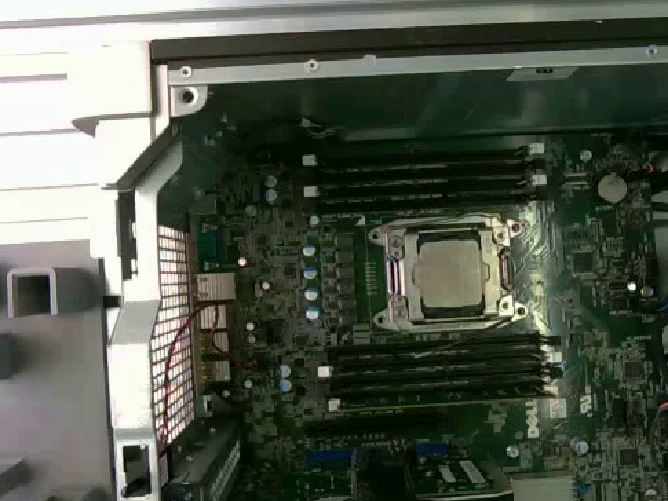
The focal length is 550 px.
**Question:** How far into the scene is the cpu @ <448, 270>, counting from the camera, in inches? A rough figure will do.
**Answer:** 14 inches.

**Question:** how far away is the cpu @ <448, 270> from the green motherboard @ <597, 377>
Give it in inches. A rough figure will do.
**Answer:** 5 inches.

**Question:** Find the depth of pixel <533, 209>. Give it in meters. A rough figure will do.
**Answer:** 0.37 meters.

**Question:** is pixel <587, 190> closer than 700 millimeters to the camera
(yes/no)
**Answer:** Yes.

